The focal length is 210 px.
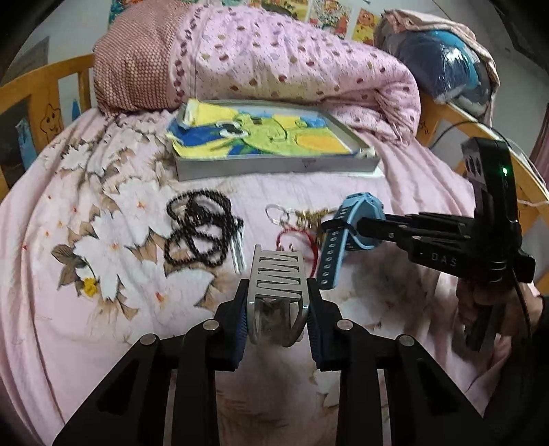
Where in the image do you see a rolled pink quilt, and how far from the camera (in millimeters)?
(274, 62), 345 millimeters

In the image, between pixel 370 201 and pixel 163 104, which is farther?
pixel 163 104

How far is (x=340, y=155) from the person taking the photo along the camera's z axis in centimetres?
30.8

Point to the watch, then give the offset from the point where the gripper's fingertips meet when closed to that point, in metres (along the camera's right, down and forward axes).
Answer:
(360, 209), offset (0.074, -0.053, 0.041)

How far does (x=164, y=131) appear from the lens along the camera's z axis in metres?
0.33

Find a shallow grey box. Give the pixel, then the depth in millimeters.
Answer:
[274, 168], 283 millimeters

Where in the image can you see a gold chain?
(310,216)

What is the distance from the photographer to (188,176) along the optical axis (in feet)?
0.81

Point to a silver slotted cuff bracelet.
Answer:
(276, 274)

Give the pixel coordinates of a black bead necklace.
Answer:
[199,230]

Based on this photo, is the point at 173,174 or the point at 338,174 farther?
the point at 338,174

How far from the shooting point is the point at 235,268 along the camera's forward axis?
0.18 metres

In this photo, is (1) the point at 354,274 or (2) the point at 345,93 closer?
(1) the point at 354,274

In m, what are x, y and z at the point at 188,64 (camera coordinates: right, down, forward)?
(-0.183, -0.350, 0.312)

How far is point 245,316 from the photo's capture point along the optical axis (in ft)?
0.29

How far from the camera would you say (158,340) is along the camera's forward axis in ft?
0.20

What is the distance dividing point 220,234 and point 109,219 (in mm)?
120

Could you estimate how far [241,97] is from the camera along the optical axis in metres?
0.41

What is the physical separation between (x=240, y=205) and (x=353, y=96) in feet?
1.68

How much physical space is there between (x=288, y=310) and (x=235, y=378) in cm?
6.8

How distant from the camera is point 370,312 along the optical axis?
170 mm

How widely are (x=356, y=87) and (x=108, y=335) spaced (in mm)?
639

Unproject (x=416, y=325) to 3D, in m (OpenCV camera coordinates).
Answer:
(0.142, 0.096, 0.162)
